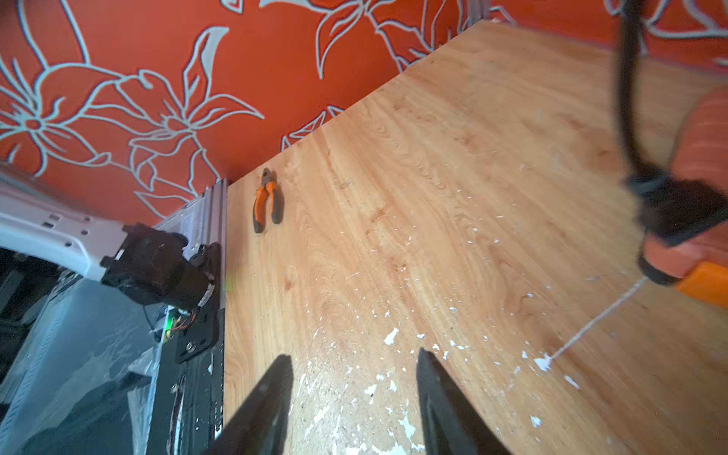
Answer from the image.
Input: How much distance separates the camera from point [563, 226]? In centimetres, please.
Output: Depth: 28.9 centimetres.
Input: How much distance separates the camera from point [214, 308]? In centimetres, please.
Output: Depth: 40.9 centimetres.
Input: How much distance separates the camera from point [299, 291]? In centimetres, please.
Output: Depth: 37.4 centimetres.
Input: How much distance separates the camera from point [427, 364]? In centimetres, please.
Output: Depth: 9.3 centimetres.
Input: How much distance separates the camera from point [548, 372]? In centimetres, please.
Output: Depth: 22.9 centimetres.
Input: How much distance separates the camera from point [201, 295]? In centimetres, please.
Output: Depth: 40.7 centimetres.
